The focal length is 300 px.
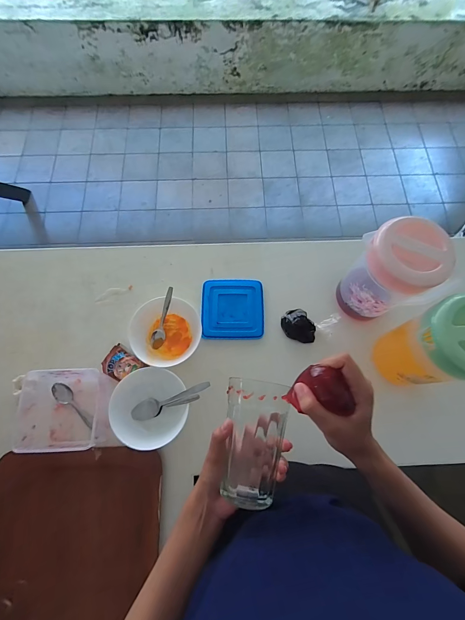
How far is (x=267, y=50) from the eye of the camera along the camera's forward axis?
1.695m

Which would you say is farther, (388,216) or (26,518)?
(388,216)

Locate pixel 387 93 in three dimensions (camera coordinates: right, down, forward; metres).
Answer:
(1.022, -1.425, 1.955)

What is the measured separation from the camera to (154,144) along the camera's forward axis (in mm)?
1748

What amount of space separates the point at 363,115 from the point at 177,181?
1.254 m

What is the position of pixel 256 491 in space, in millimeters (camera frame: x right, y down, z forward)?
(25, 190, 310)

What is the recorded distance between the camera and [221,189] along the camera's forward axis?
1.661 metres

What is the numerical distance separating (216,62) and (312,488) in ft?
7.079

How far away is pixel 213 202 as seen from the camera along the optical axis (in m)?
1.636

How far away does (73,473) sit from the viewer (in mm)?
537

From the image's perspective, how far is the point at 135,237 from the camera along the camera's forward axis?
1.615 meters

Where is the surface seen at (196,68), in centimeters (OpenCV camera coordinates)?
(-21.6, -142.8, 175.4)

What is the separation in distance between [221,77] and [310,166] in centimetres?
78.0

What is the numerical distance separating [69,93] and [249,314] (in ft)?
6.836

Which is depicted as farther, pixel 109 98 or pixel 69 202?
pixel 109 98

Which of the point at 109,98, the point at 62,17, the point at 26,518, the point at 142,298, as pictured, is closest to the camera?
the point at 26,518

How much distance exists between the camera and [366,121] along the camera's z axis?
184.0 centimetres

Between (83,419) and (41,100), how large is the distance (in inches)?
86.38

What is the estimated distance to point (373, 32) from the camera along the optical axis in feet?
5.325

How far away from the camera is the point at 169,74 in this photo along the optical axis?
5.837 feet

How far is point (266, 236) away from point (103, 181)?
977 mm

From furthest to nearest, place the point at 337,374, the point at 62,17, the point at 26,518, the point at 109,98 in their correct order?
the point at 109,98 > the point at 62,17 > the point at 26,518 > the point at 337,374

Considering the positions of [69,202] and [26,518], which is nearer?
[26,518]
